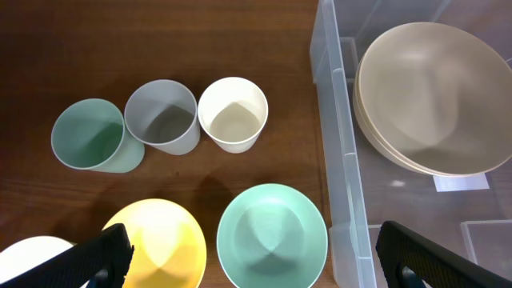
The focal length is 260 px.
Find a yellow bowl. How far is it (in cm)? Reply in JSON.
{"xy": [161, 243], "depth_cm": 31.7}
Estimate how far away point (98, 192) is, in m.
0.335
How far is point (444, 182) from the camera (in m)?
0.347
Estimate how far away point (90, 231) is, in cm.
32.1
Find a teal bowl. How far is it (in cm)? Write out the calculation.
Position in the image: (272, 235)
Opposite edges: (217, 236), (326, 236)
Apparent size = 326 - 217 = 109 px
Physical size ≈ 12.3 cm
Distance = focal length * physical size / apparent size = 260 * 12.3 / 109 = 29.3 cm
